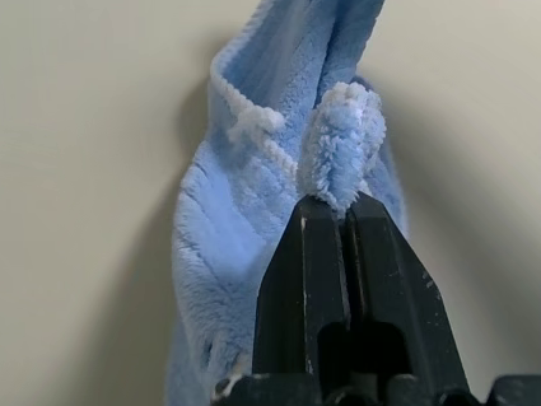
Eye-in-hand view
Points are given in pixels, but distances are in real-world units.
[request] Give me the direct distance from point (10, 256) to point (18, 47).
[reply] About 15.7 centimeters
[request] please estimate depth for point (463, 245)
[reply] About 30.6 centimeters
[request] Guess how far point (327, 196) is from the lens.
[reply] About 11.9 centimeters
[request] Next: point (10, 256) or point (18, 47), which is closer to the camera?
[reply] Point (10, 256)
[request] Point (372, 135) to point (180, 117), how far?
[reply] About 21.7 centimeters
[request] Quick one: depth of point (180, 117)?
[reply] About 32.5 centimeters
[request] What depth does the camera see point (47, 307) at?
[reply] About 24.4 centimeters
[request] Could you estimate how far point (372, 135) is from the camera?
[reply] About 12.8 centimeters
